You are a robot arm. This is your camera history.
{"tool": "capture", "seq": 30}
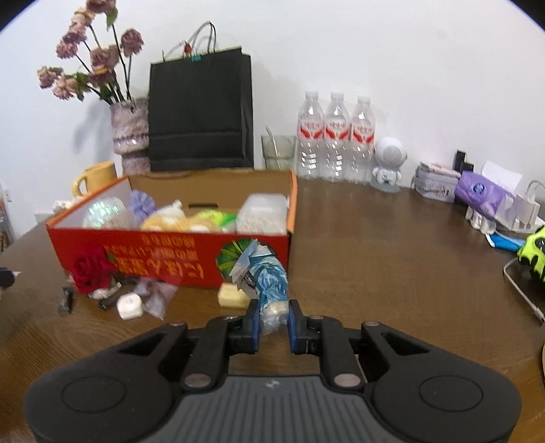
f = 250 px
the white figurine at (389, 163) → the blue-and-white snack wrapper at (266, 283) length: 54.8 cm
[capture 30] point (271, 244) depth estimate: 22.5 cm
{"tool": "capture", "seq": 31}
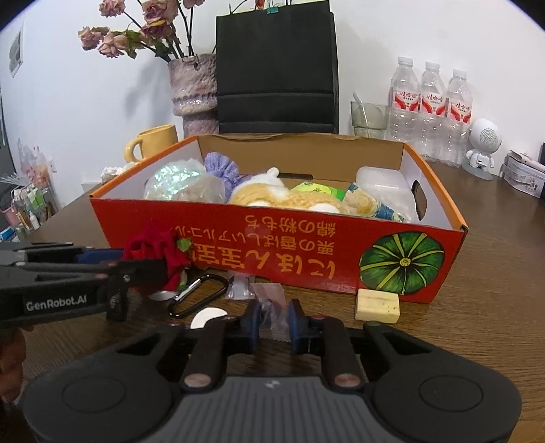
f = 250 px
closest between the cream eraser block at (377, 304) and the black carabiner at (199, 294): the cream eraser block
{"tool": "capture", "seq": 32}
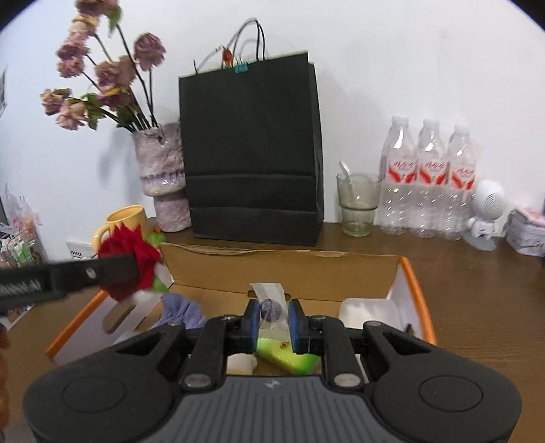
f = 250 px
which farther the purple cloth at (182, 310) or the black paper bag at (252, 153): the black paper bag
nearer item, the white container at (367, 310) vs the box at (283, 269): the white container
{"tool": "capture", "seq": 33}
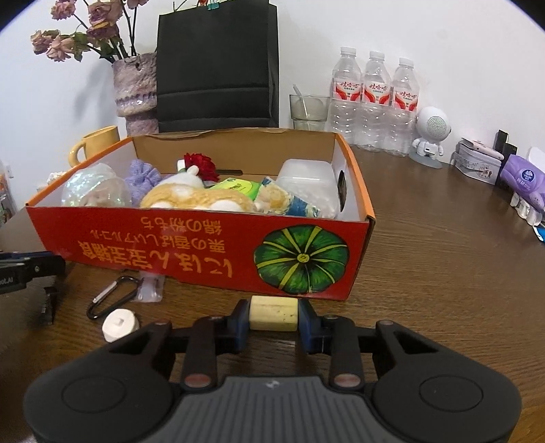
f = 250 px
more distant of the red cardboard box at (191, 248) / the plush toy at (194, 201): the plush toy
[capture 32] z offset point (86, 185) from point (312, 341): 68.2 cm
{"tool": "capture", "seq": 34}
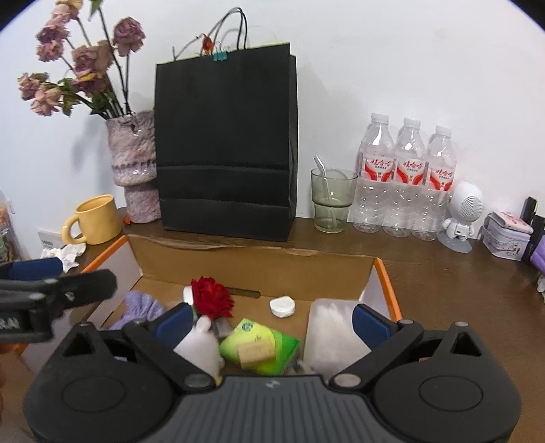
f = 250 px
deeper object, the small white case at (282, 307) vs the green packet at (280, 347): the small white case
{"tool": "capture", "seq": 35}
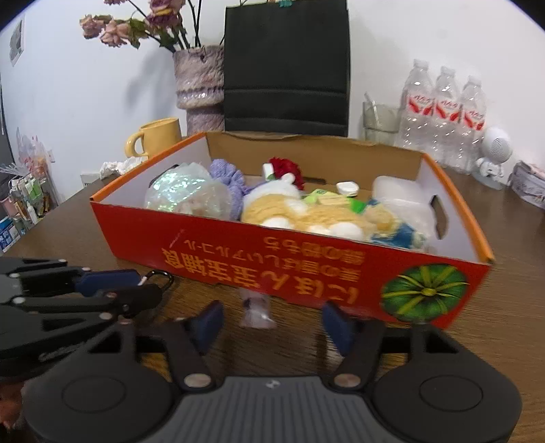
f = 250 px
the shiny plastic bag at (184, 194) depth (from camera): 17.2 cm
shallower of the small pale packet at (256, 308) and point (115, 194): the small pale packet at (256, 308)
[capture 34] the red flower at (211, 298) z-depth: 26.0 cm
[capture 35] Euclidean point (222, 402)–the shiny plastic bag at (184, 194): 15.0 cm
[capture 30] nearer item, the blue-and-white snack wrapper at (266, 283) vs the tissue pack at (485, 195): the blue-and-white snack wrapper
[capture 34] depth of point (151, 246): 31.4 cm
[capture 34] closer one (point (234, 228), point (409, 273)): point (409, 273)
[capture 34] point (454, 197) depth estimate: 40.1 cm
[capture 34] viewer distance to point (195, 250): 30.5 cm
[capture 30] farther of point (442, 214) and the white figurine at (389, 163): the white figurine at (389, 163)
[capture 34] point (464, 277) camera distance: 33.4 cm
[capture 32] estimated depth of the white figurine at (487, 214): 36.3 cm
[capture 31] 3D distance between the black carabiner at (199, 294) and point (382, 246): 14.3 cm
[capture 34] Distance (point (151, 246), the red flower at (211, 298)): 12.3 cm
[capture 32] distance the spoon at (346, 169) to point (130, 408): 51.3 cm
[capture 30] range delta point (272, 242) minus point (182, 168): -37.4 cm
